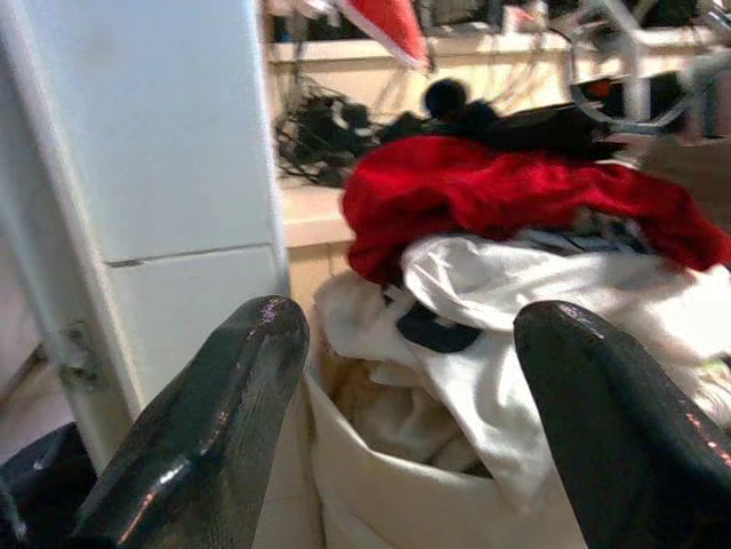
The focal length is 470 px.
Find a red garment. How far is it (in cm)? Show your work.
Location: (423, 185)
Opposite edges: (344, 212), (690, 197)
Span in pixels = √((690 - 344)² + (212 - 197)²) = 346 px
True span ≈ 24.2 cm
Distance from the camera = focal length × true span / span in pixels = 470 × 24.2 / 346 = 32.9 cm
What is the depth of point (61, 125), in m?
0.296
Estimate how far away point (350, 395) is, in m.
0.388
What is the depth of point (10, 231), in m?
0.304
